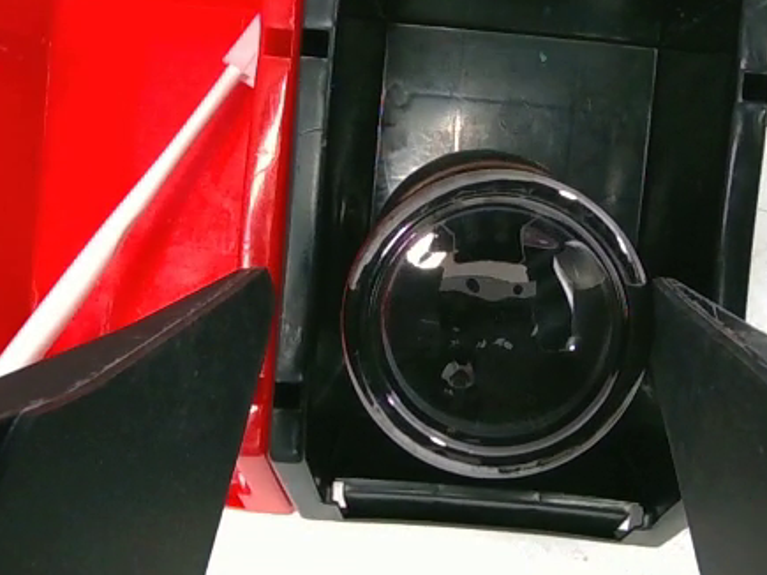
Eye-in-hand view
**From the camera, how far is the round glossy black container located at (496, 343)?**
14 cm

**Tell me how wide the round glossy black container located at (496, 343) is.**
6 cm

